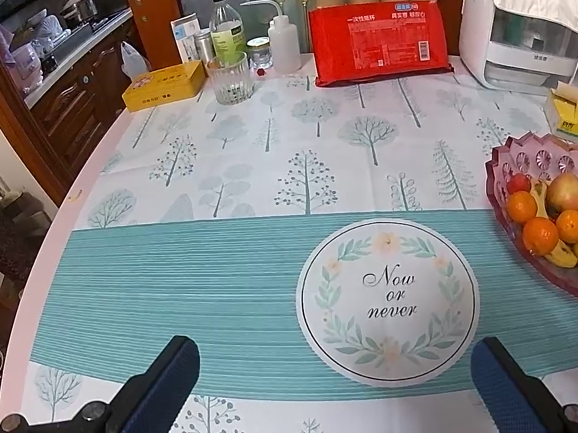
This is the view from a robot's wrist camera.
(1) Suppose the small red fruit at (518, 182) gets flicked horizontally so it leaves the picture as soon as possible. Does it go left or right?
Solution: Right
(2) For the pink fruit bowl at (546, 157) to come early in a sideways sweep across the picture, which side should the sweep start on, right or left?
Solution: Right
